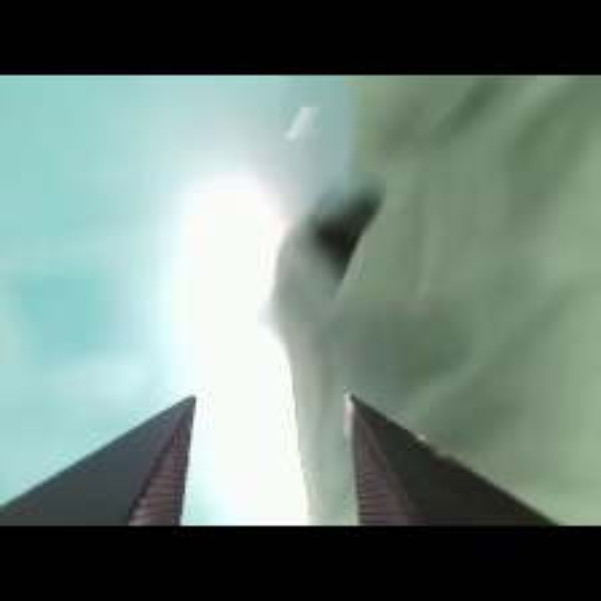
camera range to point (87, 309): 327 millimeters.
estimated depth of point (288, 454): 324 millimeters.
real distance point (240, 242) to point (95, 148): 85 millimeters.
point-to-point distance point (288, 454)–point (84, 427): 107 millimeters.
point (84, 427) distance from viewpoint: 335 millimeters.
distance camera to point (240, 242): 314 millimeters.
